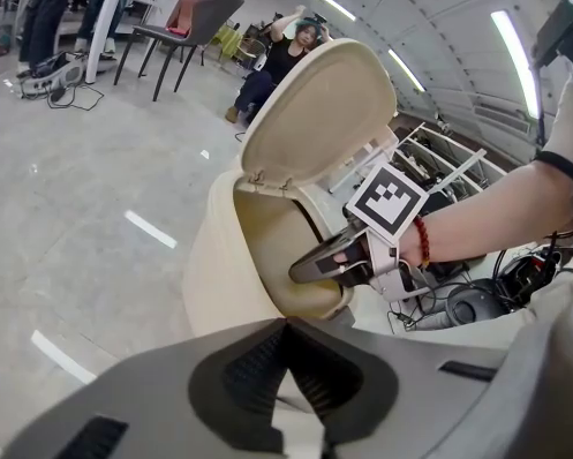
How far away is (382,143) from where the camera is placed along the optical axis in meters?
1.248

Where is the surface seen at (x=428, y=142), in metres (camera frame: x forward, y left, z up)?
(3.012, -3.161, 1.942)

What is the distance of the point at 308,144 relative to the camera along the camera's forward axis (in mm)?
250

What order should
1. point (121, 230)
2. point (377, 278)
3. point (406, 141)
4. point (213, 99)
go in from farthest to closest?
point (406, 141) > point (213, 99) > point (121, 230) > point (377, 278)

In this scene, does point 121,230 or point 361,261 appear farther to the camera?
point 121,230

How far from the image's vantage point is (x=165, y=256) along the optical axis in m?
0.458

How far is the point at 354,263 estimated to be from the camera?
7.69 inches

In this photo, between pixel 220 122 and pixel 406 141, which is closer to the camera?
pixel 220 122

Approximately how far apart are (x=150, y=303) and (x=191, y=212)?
34.8 cm

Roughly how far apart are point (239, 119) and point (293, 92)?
1484 millimetres

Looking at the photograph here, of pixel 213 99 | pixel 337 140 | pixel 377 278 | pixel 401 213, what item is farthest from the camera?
pixel 213 99

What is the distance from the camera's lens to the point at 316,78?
0.153m

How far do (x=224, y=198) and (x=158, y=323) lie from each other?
1.334ft

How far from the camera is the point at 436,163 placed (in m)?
2.676

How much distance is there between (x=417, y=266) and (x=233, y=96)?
7.352 feet

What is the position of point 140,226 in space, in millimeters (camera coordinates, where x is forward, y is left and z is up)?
(445, 458, 10)

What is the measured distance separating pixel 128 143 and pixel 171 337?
0.779 metres

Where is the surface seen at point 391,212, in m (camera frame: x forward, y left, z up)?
(0.158, -0.104, 0.017)

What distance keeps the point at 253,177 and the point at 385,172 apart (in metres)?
0.183

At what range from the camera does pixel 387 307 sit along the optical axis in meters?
1.152

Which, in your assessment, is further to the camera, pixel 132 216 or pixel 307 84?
pixel 132 216

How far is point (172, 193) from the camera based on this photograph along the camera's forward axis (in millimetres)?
581

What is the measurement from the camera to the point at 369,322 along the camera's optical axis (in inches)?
37.00
